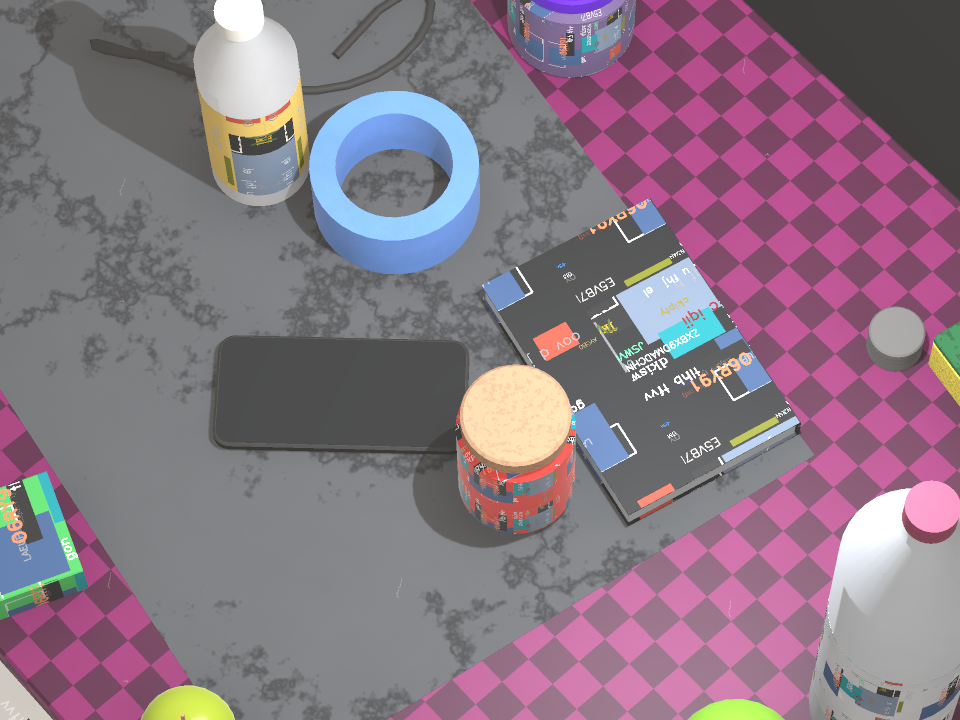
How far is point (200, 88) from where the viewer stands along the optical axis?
2199mm

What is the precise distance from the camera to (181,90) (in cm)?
234.4

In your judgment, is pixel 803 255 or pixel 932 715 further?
pixel 803 255

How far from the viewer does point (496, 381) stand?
83.91 inches

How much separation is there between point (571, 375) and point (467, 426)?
132 millimetres

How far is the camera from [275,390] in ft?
7.350

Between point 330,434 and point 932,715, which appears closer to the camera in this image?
point 932,715

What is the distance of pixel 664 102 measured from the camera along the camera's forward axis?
233.5 cm

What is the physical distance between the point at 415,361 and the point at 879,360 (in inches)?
11.66

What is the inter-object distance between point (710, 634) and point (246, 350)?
0.350 meters

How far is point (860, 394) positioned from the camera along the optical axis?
224.3 centimetres

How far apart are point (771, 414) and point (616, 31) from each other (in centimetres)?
28.2

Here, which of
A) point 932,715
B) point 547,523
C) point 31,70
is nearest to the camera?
point 932,715

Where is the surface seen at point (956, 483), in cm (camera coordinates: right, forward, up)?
(30.0, 221.6, -7.8)

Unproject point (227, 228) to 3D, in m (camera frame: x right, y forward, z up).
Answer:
(-0.165, 2.299, 0.086)

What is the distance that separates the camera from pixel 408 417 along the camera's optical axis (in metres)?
2.231

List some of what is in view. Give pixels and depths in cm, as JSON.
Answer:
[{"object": "jar", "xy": [516, 449], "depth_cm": 211.2}]

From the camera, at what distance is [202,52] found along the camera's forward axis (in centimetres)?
218.3
